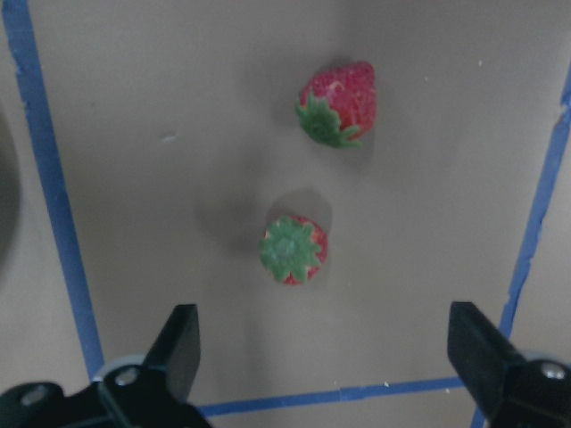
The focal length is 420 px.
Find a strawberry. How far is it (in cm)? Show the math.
Position in the image: (335, 107)
Endpoints: (296, 108), (375, 103)
Size in pixels = √((375 − 296)² + (108 − 103)²) = 79 px
Real size ≈ 3.1 cm
Distance from the camera = focal length × real size / size in pixels = 420 × 3.1 / 79 = 16.5 cm
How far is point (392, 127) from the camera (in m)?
0.191
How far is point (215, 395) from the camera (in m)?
0.243
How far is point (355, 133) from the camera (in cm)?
16.0
